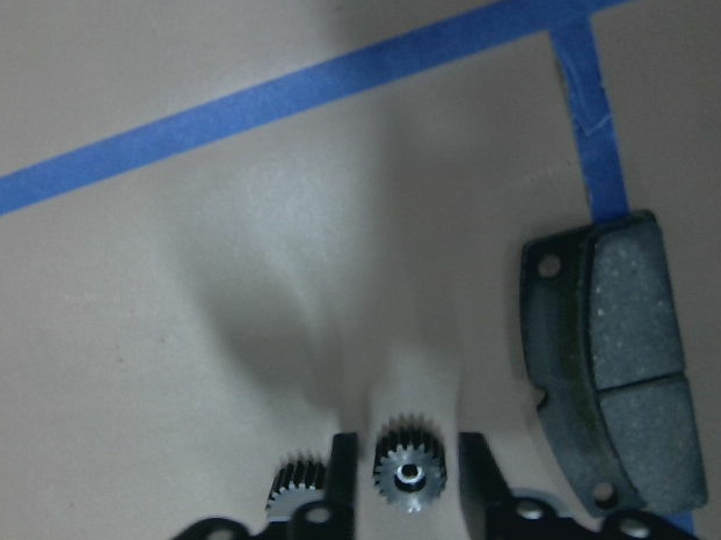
(1) At which pixel can you see a small dark bearing gear, and how far away, in centimeters?
Solution: (410,468), 15.6cm
(2) At what distance from the camera does the point at (264,139) appear?
Solution: 14.6cm
(3) The point at (699,445) — depth?
Solution: 14.8cm
